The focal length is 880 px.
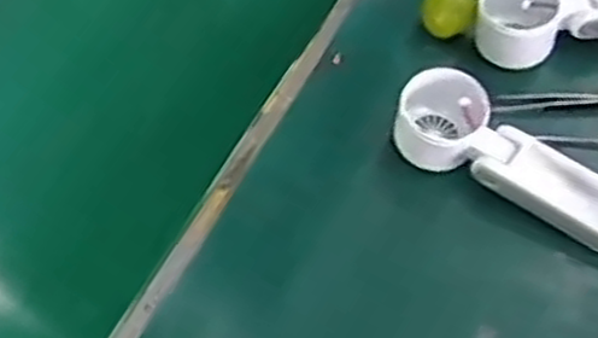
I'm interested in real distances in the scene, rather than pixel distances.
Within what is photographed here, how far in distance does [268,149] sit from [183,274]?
11.2cm

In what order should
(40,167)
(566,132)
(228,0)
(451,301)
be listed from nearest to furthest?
(451,301), (566,132), (228,0), (40,167)

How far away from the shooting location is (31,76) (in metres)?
1.00

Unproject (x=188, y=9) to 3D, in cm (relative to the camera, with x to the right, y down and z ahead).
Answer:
(-12.1, -17.5, 95.6)

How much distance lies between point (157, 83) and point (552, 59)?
19.80 inches

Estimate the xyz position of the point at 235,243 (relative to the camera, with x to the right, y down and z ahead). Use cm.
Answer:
(-4.2, 5.0, 58.8)

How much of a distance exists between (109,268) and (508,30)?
0.67m

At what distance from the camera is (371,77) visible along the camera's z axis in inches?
26.66

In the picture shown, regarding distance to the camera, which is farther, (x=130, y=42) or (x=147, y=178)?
(x=147, y=178)

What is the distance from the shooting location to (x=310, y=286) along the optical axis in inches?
22.82

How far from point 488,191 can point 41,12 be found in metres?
0.57

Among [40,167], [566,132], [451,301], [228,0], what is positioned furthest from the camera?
[40,167]

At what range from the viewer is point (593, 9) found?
0.64 metres

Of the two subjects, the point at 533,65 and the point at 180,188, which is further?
the point at 180,188

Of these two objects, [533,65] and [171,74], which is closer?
[533,65]

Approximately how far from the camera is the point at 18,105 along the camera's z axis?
3.329 ft

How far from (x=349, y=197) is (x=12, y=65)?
0.53 meters

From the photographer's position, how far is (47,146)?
104.8cm

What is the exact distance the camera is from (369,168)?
62.6cm

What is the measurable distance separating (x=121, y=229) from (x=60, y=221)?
0.08 meters

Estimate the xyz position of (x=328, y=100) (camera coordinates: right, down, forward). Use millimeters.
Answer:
(22, -51, 661)

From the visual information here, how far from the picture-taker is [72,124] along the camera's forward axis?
41.00 inches

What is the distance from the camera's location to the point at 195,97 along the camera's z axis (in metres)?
1.03
